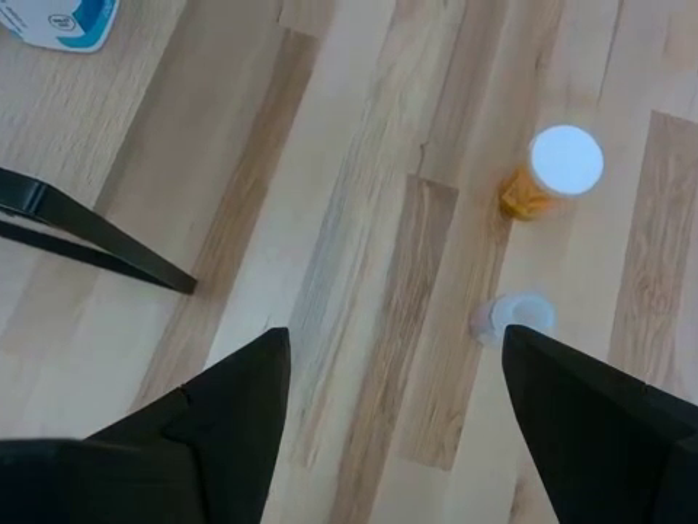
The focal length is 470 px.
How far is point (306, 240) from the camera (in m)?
0.332
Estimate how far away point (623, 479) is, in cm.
6.5
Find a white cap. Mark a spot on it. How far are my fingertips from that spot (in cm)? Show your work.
Where the fingertips would meet: pixel (397, 349), depth ≈ 11.0 cm
White cap: pixel (567, 157), depth ≈ 28.5 cm
Ahead = object depth - fingertip depth = 28.5 - 11.0 = 17.5 cm
Right of the fingertips ≈ 12.0 cm
Down from the fingertips ≈ -8.5 cm
Total distance = √(ahead² + right² + down²) = √(17.5² + 12.0² + (-8.5)²) = 22.9 cm
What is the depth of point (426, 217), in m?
0.341
